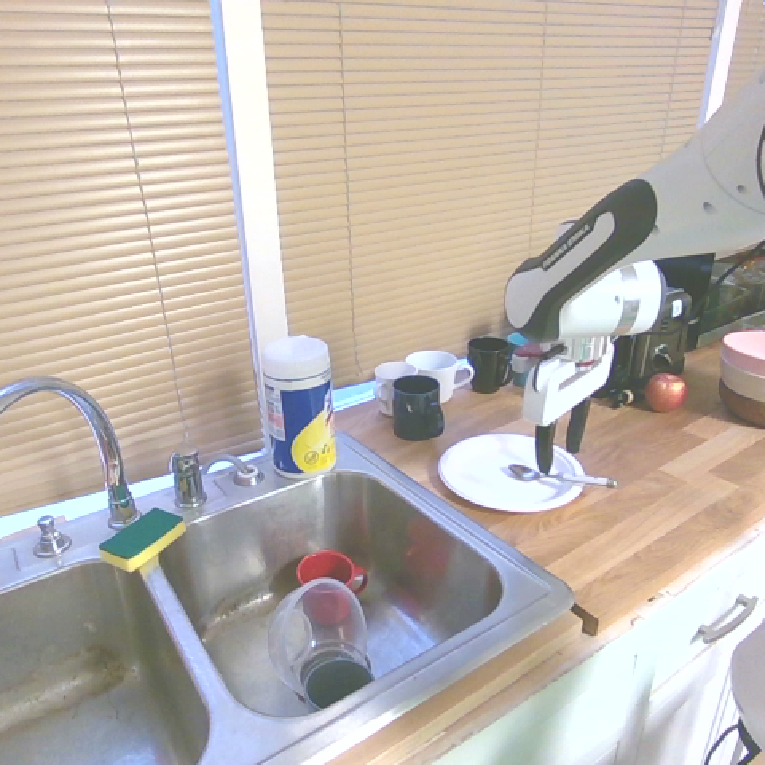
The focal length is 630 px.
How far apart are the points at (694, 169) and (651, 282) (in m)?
0.209
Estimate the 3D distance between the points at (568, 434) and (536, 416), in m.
0.164
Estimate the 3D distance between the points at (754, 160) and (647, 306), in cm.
26.2
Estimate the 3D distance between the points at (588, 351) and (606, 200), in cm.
28.2
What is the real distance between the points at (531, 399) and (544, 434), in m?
0.077
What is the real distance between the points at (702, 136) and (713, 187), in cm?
4.6
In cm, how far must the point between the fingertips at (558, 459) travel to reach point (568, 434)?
4.8
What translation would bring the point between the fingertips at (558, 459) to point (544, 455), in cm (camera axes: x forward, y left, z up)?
-4.5, 3.7, 1.2
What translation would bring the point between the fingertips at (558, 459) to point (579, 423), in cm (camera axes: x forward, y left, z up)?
0.4, -3.2, 5.4
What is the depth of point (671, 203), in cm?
52.9
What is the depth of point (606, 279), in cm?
69.8
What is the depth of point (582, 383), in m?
0.873
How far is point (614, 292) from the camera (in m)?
0.697
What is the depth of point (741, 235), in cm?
51.7
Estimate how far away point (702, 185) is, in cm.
50.6
